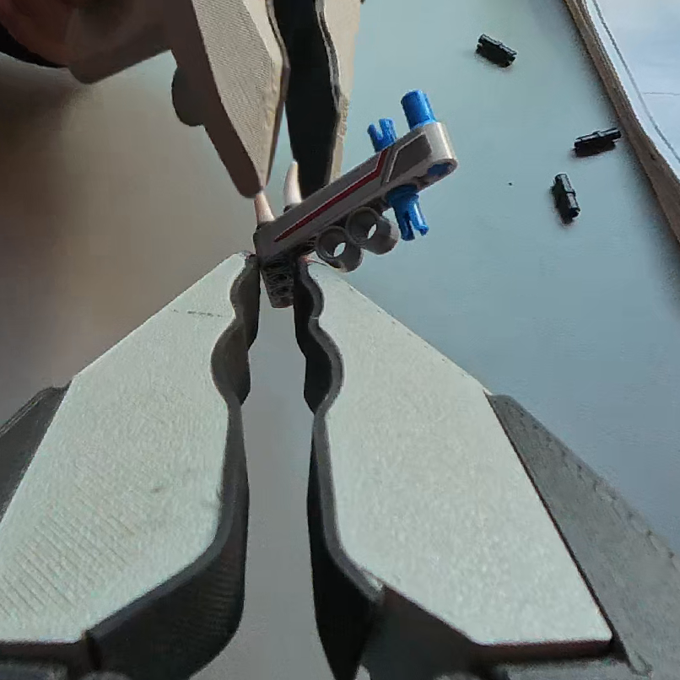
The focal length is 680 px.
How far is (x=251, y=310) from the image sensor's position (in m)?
0.121

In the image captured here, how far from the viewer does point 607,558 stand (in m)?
0.076

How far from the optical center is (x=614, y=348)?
0.210 m

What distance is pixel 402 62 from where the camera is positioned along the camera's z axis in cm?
27.0

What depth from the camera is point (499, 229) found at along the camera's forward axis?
0.755 feet

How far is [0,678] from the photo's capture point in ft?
0.193

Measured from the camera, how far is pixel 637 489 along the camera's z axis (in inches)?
7.36
